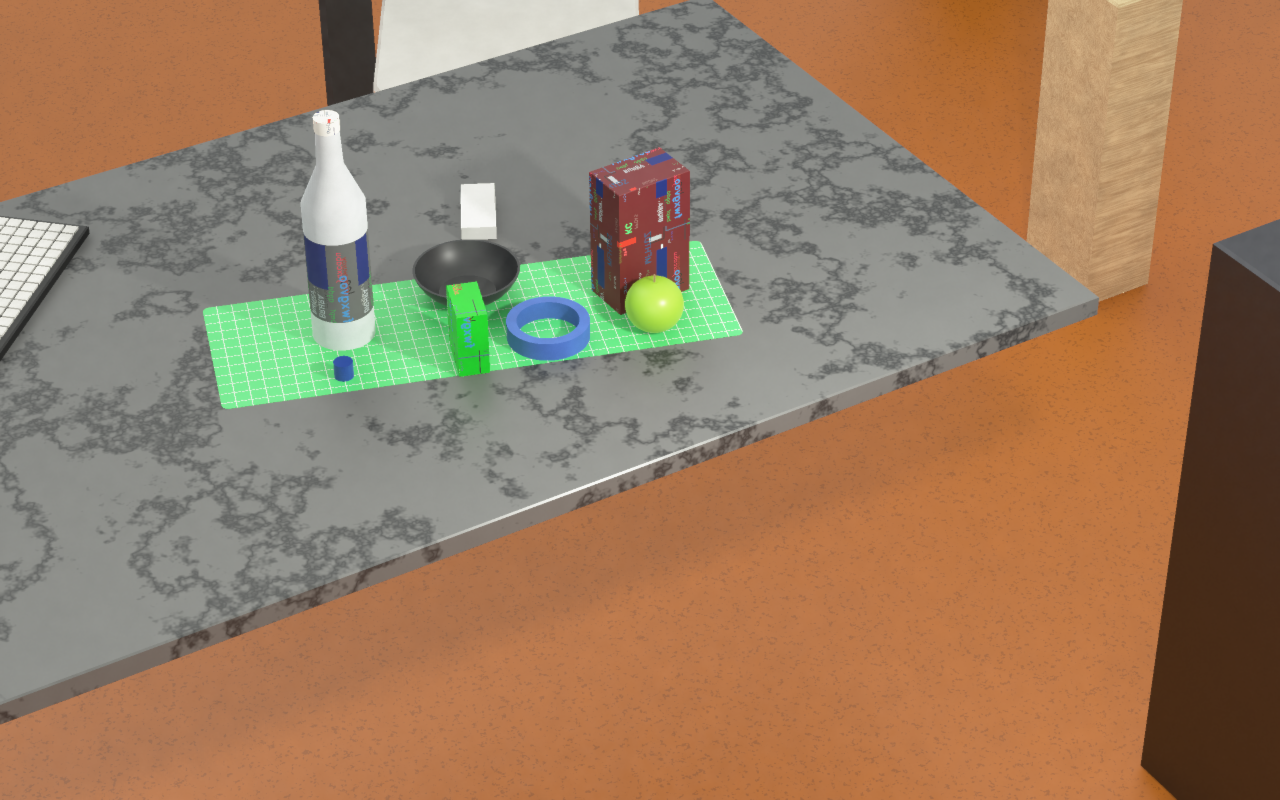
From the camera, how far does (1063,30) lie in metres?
4.61

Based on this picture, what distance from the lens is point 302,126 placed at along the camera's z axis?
374.3cm

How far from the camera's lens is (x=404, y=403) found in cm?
323.5

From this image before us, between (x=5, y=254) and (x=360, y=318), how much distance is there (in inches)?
19.43

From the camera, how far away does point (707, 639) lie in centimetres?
411.9

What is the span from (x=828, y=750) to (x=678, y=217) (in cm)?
94.7

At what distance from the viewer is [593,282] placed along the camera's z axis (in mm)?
3408

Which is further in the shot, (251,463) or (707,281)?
(707,281)

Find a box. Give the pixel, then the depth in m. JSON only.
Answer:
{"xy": [468, 329], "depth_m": 3.239}

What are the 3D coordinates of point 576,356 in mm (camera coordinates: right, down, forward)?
(-76, -52, 3308)

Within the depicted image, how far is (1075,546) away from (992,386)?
0.43m

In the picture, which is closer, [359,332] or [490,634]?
[359,332]

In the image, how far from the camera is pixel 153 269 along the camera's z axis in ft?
11.37

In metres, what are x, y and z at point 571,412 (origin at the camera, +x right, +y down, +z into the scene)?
(-0.079, 0.014, 3.219)

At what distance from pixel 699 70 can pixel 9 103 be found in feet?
6.64

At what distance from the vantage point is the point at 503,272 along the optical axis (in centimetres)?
342.5

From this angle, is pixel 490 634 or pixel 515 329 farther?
pixel 490 634

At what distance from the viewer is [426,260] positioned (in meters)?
3.42
